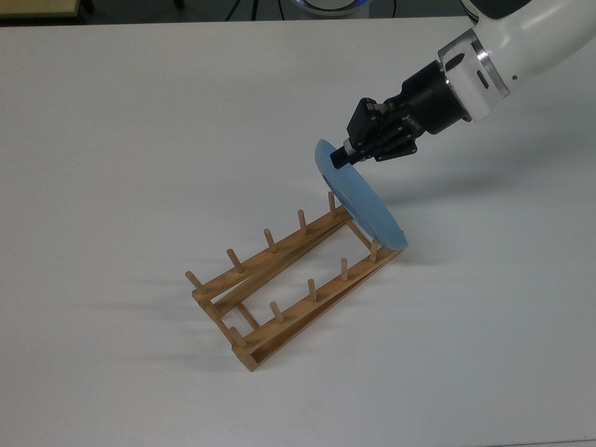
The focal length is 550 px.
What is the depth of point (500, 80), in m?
0.609
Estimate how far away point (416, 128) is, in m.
0.688
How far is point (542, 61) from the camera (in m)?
0.602
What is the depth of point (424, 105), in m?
0.633
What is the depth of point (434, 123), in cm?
64.5
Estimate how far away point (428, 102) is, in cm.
63.1
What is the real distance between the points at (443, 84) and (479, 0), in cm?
9.5
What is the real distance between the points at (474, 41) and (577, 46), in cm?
11.1
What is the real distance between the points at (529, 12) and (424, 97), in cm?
14.1
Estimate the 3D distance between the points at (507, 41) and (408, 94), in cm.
12.2
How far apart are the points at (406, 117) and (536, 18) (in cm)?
17.7
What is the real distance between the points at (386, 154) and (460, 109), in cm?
11.9
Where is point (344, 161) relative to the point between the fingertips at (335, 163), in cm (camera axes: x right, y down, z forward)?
1.3, -0.1, -1.6
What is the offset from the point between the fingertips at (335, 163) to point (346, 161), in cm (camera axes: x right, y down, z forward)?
1.4, -0.1, -1.5
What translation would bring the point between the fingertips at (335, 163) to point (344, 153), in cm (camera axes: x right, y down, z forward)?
1.2, -1.1, -2.2
